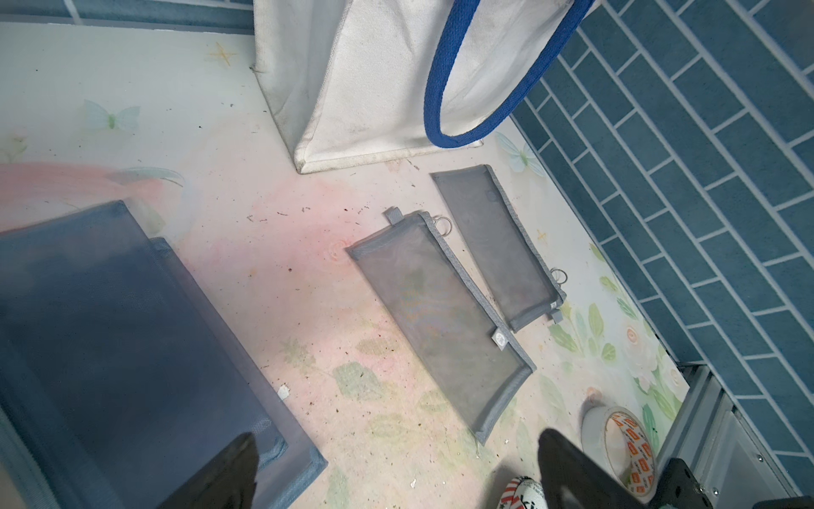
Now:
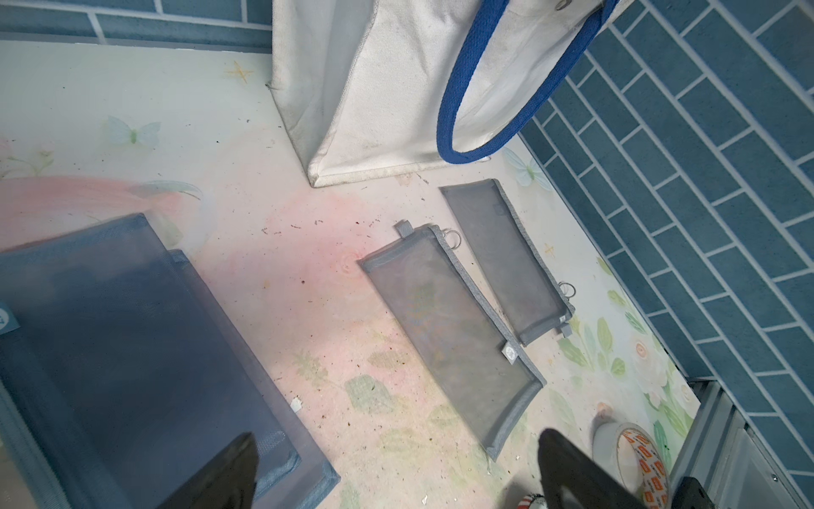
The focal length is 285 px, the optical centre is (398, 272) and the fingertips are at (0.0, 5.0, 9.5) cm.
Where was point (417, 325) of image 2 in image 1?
[407, 312]
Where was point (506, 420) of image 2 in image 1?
[496, 405]
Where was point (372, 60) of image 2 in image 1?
[355, 38]
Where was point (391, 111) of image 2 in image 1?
[376, 93]
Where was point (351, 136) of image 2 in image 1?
[337, 119]
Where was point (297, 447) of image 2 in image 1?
[283, 433]
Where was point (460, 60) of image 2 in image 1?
[445, 36]
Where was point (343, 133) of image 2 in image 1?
[329, 116]
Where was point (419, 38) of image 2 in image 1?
[403, 14]
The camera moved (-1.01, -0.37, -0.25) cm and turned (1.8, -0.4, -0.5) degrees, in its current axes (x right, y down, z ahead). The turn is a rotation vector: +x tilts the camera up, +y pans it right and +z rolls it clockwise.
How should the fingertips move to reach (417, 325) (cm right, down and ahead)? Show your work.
Same point in image 1: (407, 312)
Lens distortion: small
Without the rotation = (407, 312) rotated by (-1.8, 0.4, 0.5) degrees = (409, 321)
Disparity in x = 409 - 417 = -8 px, too small to triangulate
Depth ≈ 31.5 cm
Right of the camera ≈ 2.2 cm
Down from the camera ≈ 5.4 cm
From the fingertips = (right, down, depth) - fingertips = (2.2, 5.4, 31.5) - (0.0, 5.0, 9.5) = (2.2, 0.4, 22.0) cm
Between the fingers? no
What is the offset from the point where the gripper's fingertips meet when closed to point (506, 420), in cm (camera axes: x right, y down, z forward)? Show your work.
Same point in image 1: (496, 405)
Lens distortion: small
Without the rotation = (496, 405) rotated by (-1.8, 0.4, 0.5) degrees = (499, 417)
Disparity in x = 499 - 506 = -7 px, too small to triangulate
Depth ≈ 30.7 cm
Right of the camera ≈ 11.7 cm
Down from the camera ≈ 14.9 cm
From the fingertips = (right, down, depth) - fingertips = (11.7, 14.9, 30.7) - (0.0, 5.0, 9.5) = (11.7, 9.9, 21.2) cm
Between the fingers? no
